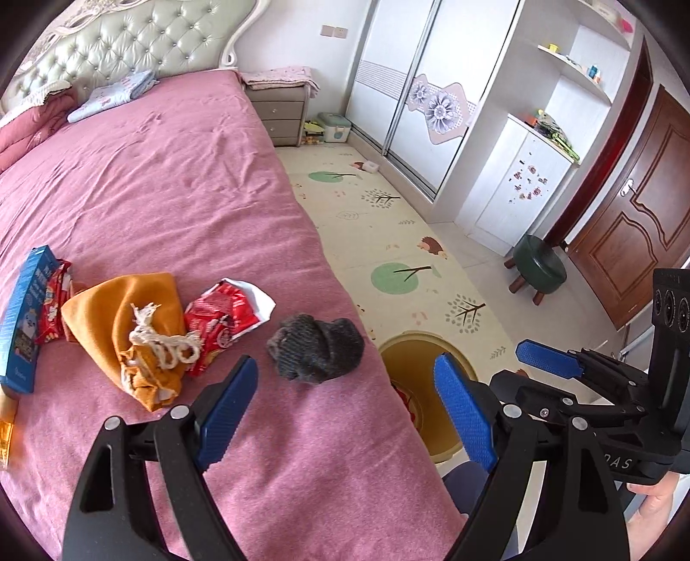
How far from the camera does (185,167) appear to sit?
0.36 m

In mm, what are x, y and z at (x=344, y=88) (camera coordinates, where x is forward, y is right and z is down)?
(1662, -16, -1577)

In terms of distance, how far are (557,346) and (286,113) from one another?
2.09 m

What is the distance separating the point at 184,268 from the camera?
249 mm

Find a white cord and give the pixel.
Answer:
(160, 341)

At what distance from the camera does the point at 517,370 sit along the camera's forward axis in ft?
2.96

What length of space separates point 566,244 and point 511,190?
4.433ft

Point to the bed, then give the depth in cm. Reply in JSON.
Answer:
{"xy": [173, 207], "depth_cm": 30.1}

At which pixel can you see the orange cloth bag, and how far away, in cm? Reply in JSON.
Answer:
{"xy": [125, 328], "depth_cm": 15.1}

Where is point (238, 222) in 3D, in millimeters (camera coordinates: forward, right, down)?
(312, -138, -84)

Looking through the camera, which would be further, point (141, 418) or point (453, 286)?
point (453, 286)

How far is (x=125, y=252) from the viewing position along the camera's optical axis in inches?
9.29

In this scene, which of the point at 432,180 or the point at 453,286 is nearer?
the point at 453,286

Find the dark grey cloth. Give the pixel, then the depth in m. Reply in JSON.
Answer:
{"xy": [317, 350], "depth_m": 0.183}

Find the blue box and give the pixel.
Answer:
(24,315)

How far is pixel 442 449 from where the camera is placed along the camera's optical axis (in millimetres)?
466

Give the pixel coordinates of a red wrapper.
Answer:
(54, 311)

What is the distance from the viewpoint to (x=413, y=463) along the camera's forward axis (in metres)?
0.18

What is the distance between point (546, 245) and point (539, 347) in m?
1.46

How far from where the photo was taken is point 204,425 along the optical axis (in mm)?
65

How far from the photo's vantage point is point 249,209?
33.0cm

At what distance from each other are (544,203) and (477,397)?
4.787ft

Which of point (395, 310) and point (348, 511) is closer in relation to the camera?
point (348, 511)
